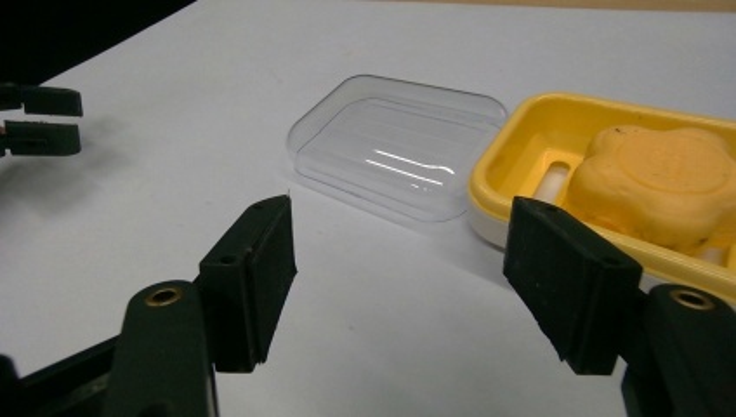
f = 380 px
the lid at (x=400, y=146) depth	10 in
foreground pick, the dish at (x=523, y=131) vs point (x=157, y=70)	The dish at (x=523, y=131)
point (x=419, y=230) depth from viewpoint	8 in
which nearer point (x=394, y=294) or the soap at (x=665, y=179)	The soap at (x=665, y=179)
